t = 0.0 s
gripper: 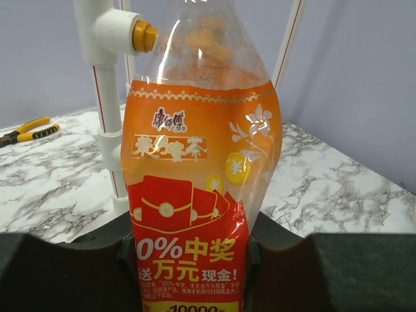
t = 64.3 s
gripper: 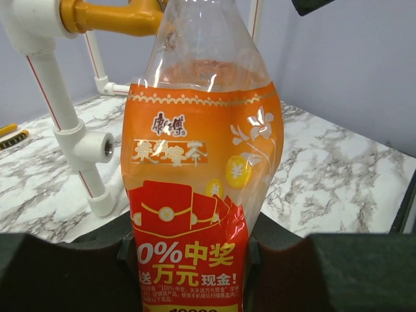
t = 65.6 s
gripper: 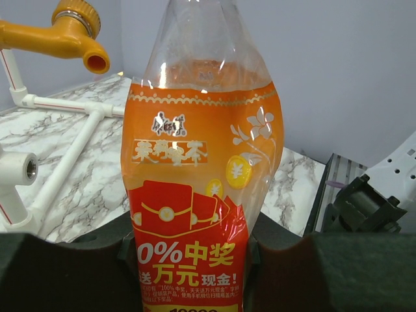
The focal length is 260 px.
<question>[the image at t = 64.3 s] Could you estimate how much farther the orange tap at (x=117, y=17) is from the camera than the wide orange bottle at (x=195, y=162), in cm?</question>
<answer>I'd say 13.0 cm.</answer>
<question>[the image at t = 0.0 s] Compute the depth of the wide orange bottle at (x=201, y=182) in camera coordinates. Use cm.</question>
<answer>Around 7.3 cm.</answer>
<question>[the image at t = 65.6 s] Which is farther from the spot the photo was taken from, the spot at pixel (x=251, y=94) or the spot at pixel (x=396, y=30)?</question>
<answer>The spot at pixel (x=396, y=30) is deeper.</answer>
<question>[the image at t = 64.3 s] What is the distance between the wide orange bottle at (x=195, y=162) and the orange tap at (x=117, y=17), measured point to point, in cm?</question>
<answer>Straight line: 18.7 cm.</answer>
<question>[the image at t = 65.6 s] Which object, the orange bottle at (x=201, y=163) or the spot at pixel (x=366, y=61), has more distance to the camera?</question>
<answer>The more distant is the spot at pixel (x=366, y=61).</answer>
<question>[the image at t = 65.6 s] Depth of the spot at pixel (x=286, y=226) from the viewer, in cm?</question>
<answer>48.1 cm.</answer>
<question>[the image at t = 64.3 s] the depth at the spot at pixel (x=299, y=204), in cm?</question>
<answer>About 44.7 cm.</answer>
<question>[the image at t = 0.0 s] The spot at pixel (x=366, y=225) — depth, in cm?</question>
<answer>48.5 cm or so.</answer>
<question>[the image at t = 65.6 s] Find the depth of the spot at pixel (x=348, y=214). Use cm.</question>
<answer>38.3 cm from the camera.</answer>
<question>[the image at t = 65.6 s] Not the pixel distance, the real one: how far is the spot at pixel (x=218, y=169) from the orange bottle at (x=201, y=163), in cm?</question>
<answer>Looks like 0.6 cm.</answer>
